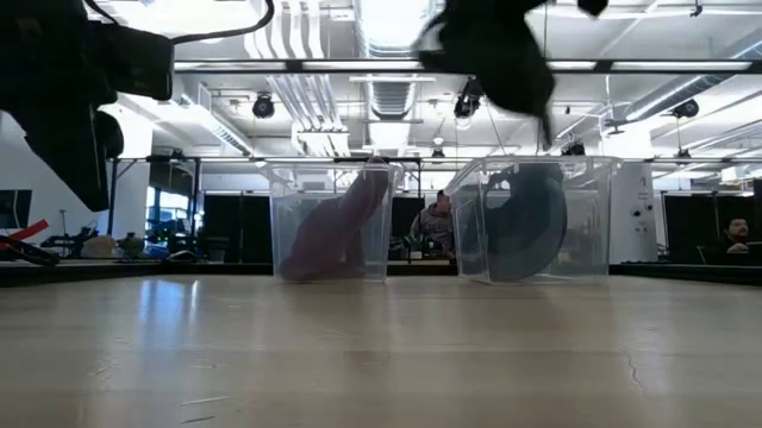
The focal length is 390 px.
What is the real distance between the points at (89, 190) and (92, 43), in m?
0.104
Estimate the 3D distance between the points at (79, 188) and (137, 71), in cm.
10.2
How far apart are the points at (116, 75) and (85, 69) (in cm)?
6.6
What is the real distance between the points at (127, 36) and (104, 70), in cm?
3.6
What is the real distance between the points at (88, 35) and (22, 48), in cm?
3.6
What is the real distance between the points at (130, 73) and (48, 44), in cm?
7.3
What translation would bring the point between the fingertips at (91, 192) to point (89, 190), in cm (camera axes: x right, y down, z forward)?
-1.2, -0.2, 1.5
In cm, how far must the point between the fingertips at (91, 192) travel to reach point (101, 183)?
2.2
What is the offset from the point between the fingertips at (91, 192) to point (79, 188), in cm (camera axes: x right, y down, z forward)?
-1.8, -0.3, 1.3
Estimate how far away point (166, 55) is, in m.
0.304
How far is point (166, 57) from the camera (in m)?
0.304
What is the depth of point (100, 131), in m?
0.306
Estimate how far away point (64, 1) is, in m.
0.214
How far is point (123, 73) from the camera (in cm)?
30.9
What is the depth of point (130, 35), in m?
0.293
